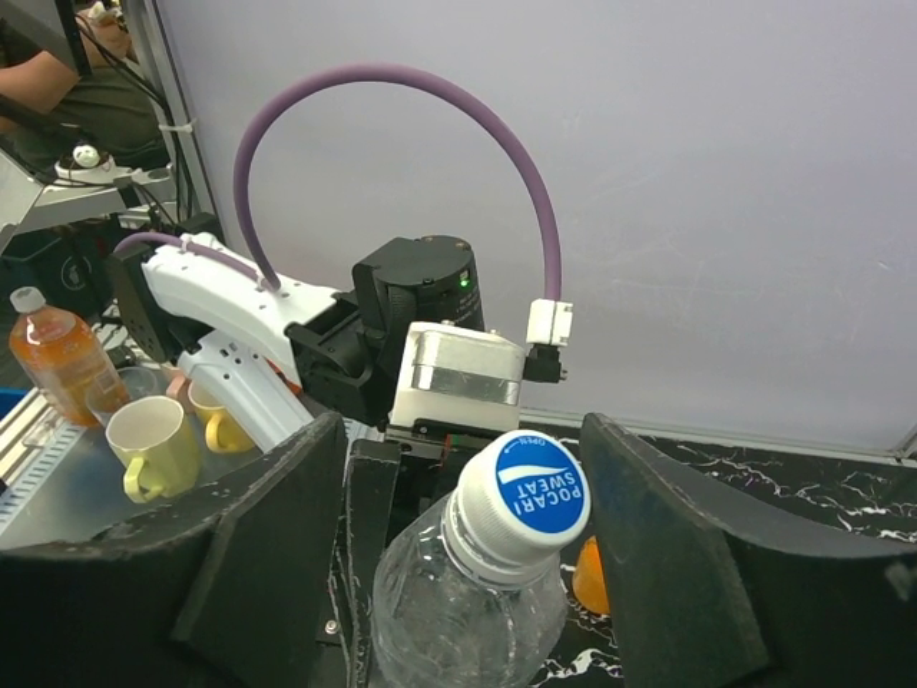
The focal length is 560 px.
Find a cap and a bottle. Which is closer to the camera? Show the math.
Cap: at (517, 509), depth ≈ 13.0 cm
Bottle: at (469, 598), depth ≈ 15.7 cm
Depths: 13.0 < 15.7
Closer: cap
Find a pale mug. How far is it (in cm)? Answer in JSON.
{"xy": [151, 436], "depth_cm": 65.0}
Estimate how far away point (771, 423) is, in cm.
84.3
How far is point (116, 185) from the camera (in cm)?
67.3
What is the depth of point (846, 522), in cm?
71.1
